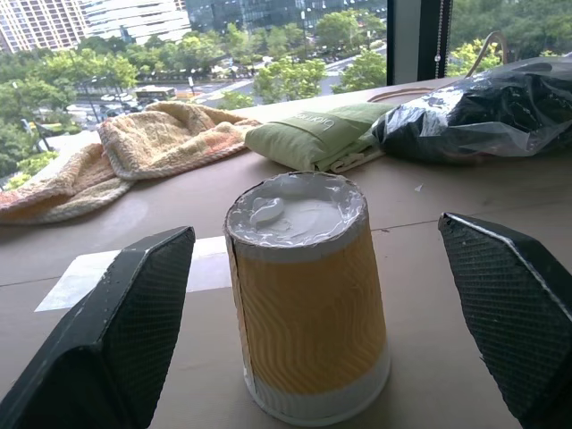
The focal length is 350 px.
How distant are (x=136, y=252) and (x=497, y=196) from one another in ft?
0.91

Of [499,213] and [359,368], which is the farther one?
[499,213]

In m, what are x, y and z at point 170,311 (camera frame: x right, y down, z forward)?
(-0.026, 0.022, 0.080)

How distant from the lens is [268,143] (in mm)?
375

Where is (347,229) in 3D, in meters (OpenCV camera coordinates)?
(0.020, 0.004, 0.116)

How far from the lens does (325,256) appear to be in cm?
11.5

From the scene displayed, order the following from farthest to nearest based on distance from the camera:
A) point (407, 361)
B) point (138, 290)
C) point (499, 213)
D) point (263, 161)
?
point (263, 161) → point (499, 213) → point (407, 361) → point (138, 290)

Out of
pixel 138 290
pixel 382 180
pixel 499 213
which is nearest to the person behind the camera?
pixel 138 290

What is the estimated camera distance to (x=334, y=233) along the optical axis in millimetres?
115

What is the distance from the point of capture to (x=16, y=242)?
310 millimetres

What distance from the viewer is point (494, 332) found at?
7.5cm

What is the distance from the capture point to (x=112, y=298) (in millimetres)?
62

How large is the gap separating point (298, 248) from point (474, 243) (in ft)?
0.17

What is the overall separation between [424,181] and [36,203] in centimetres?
35.9

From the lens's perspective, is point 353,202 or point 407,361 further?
point 407,361

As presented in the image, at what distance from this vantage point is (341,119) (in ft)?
1.19

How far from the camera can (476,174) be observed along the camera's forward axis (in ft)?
0.99

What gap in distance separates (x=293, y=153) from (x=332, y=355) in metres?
0.25

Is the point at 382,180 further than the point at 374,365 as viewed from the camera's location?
Yes

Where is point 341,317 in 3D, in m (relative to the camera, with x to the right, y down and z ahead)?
(0.020, 0.036, 0.124)

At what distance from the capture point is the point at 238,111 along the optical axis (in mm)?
551

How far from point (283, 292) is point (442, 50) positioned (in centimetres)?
81.3
